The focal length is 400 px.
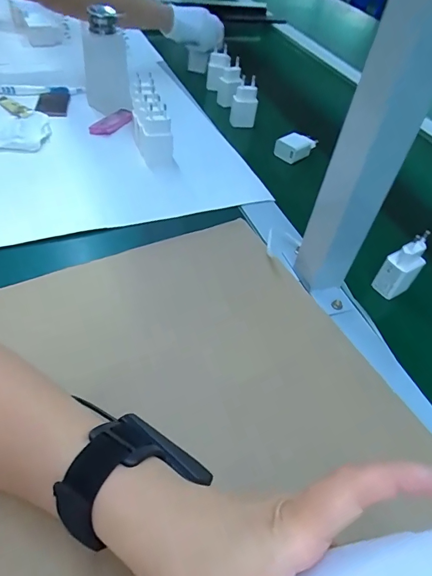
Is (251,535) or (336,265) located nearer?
(251,535)

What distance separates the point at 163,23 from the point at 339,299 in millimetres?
631

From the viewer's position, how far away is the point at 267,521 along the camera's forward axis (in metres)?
0.169

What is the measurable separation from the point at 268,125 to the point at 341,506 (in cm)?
67.5

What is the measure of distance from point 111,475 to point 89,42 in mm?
645

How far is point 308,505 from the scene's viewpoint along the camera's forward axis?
6.49 inches

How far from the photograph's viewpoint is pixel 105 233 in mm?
457

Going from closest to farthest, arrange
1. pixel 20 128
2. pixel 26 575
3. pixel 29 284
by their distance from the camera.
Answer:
pixel 26 575 < pixel 29 284 < pixel 20 128

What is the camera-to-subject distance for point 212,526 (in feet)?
0.570

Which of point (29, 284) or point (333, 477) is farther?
point (29, 284)

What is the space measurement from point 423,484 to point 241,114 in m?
0.661

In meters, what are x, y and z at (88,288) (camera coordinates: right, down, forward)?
(-0.130, 0.001, 0.408)

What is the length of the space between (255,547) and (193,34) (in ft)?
2.935

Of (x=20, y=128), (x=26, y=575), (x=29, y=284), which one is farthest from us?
(x=20, y=128)

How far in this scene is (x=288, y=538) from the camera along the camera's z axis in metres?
0.161

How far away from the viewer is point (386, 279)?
445 millimetres

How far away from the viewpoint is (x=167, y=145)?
1.811 ft

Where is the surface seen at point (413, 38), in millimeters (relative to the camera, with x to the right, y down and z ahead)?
(130, -164, 264)

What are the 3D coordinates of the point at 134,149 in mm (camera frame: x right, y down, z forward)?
(-120, -205, 590)

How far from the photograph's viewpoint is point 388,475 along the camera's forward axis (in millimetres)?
156

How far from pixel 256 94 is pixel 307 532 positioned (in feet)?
2.205

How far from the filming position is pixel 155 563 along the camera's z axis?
167 mm

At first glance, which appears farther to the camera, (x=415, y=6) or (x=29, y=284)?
(x=29, y=284)
